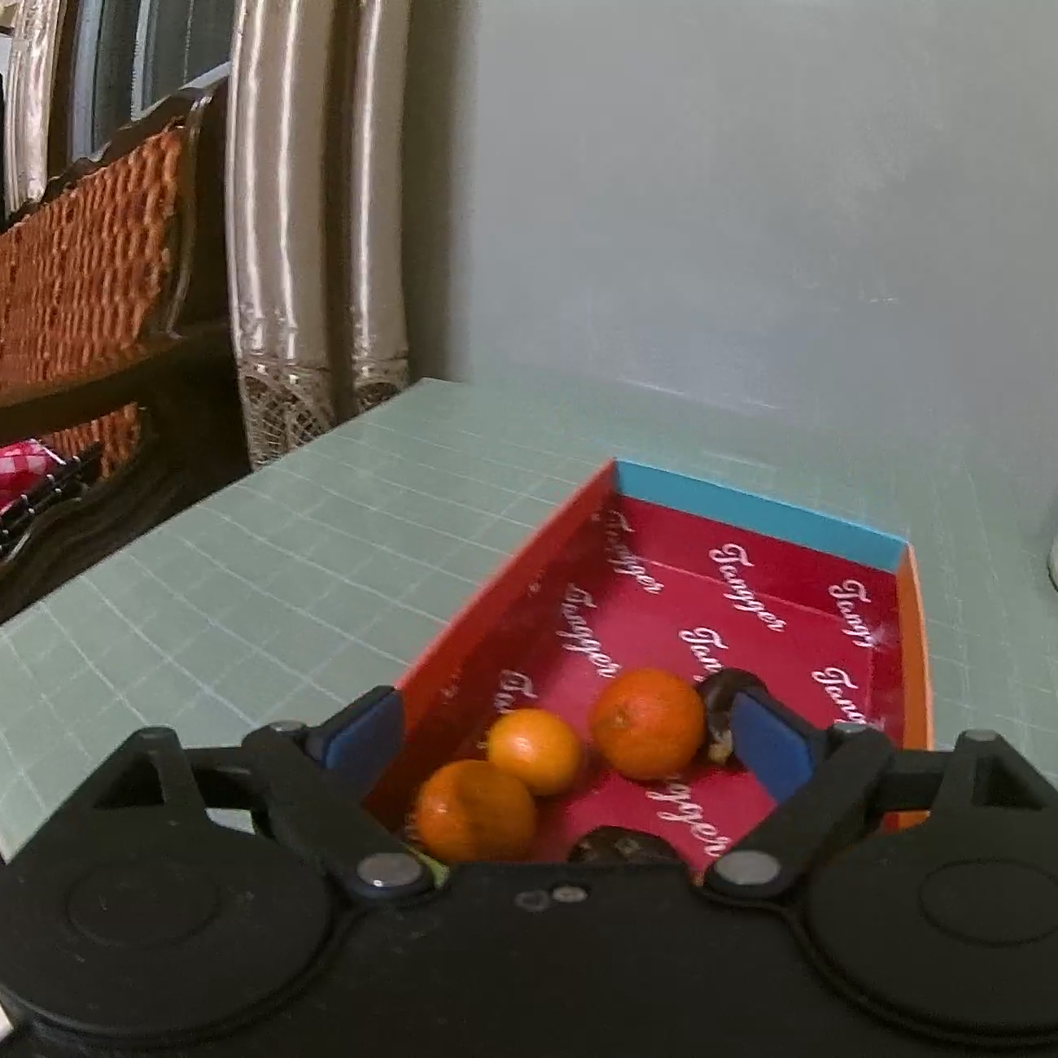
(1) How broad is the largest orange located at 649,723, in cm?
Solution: It's about 4.1 centimetres across.
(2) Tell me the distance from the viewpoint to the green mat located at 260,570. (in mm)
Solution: Somewhere near 314 millimetres.
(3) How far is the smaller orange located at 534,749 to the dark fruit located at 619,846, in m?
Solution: ~0.044 metres
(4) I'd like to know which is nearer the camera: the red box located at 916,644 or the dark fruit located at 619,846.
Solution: The dark fruit is closer.
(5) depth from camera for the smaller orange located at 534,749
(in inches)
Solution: I'd estimate 7.7 inches.
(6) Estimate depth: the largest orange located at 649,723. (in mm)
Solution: Looks like 200 millimetres.
